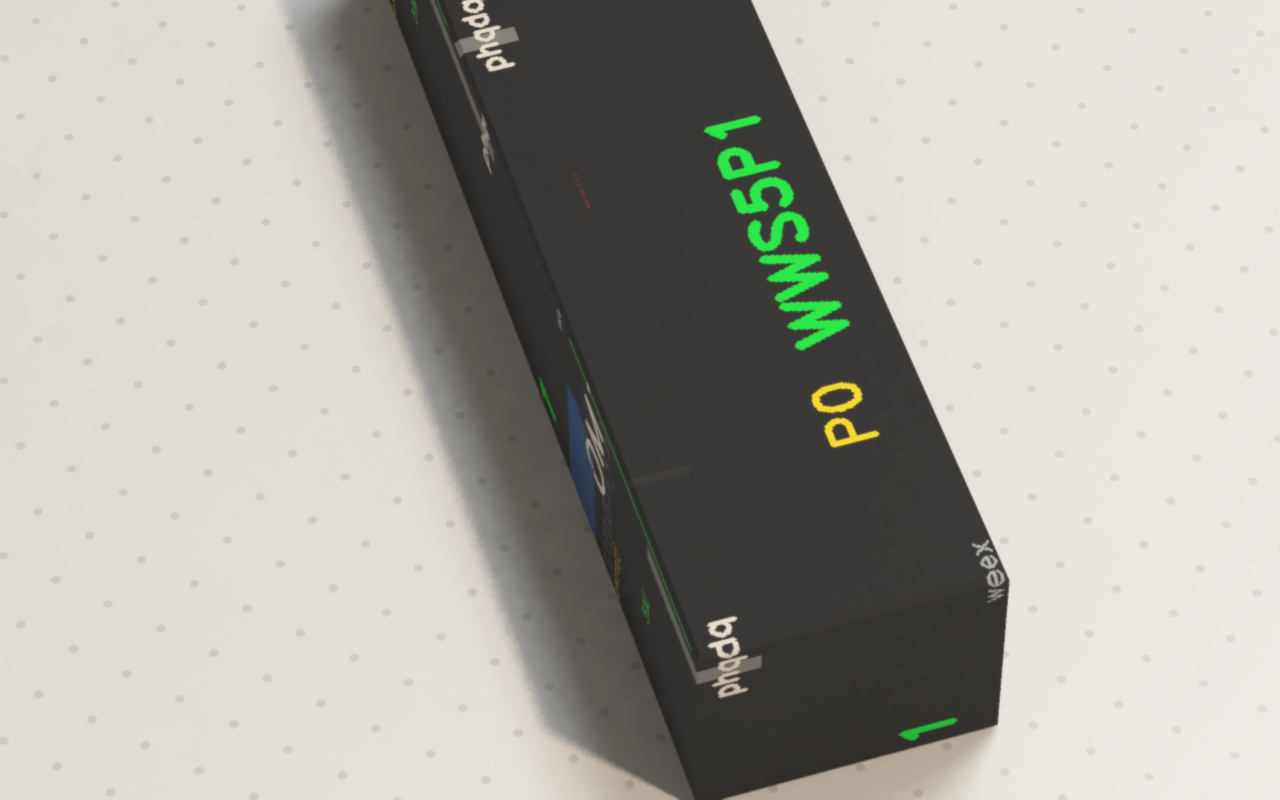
I need to know if the spot at (410, 532) is closer than 100 cm to the camera. Return a boolean.
true
Depth reading at the spot at (1035, 797) (cm)?
76.0
I want to know how far the spot at (308, 499) is from the camera. Report lengths in cm.
79.8
What's the camera depth reading for the spot at (794, 347) (cm)?
76.4
please estimate depth for the spot at (743, 55)
Report lengths in cm.
80.3
What is the distance between the camera and the spot at (271, 456) (cm)?
80.3
